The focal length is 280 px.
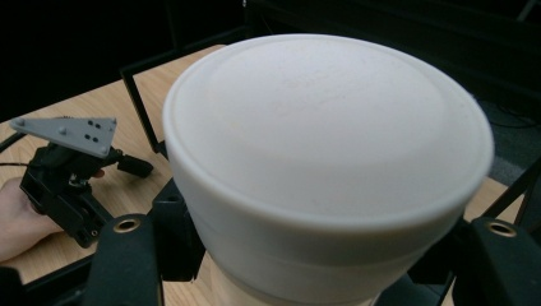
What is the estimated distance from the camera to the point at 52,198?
24.0cm

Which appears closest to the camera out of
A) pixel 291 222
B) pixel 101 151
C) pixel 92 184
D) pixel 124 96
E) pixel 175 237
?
pixel 291 222

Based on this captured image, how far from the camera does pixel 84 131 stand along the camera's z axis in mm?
239

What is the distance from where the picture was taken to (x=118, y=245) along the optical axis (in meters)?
0.06

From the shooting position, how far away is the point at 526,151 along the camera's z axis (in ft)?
4.30

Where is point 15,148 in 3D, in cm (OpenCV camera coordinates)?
(-34.6, -0.6, 37.5)

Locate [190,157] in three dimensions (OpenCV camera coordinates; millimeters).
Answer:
(-15, 1, 51)

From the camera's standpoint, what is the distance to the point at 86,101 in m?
0.45

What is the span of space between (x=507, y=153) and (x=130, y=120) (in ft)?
5.23

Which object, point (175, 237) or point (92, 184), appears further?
point (92, 184)

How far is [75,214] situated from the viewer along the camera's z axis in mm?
240

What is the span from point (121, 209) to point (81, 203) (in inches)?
2.48

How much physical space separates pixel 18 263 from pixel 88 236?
0.298 feet

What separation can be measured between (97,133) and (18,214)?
110 millimetres

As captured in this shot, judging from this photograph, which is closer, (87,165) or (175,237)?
(175,237)

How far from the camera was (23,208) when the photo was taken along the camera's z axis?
0.26 metres

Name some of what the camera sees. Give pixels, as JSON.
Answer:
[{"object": "white lid", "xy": [328, 147]}]

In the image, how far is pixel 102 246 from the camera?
6.0 cm
